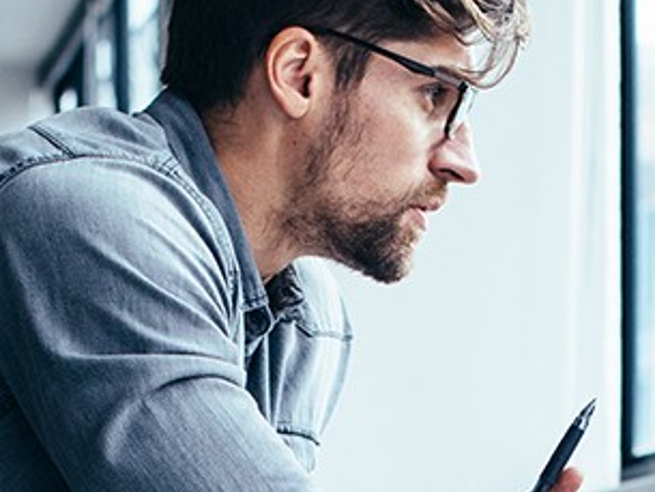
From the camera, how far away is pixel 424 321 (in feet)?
13.7

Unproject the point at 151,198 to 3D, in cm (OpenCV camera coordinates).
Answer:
(-9, -2, 137)

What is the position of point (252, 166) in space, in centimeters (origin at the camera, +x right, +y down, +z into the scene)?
(-4, -5, 153)

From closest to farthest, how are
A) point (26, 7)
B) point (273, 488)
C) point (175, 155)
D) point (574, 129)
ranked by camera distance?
point (273, 488), point (175, 155), point (574, 129), point (26, 7)

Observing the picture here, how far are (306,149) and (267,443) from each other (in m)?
0.29

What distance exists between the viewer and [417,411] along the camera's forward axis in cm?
422

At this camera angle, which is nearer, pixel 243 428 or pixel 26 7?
pixel 243 428

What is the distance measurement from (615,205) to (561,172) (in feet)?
0.31

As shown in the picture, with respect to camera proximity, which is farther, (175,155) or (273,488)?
(175,155)

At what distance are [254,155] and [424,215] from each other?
112mm

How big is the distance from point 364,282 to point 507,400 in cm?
34

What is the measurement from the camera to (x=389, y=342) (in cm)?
425

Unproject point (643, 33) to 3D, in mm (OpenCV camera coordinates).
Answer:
(471, -317, 3897)

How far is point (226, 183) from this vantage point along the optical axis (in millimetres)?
1521

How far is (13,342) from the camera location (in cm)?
135

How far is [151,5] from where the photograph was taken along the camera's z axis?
6.43 metres

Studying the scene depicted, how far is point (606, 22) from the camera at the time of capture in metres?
3.91

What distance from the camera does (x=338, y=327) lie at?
1.72 meters

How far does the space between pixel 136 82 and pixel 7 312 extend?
5270 millimetres

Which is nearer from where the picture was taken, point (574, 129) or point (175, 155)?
point (175, 155)

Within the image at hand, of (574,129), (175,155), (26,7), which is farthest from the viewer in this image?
(26,7)

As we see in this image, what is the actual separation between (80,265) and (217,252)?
0.41 ft

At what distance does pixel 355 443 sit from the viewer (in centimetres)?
431
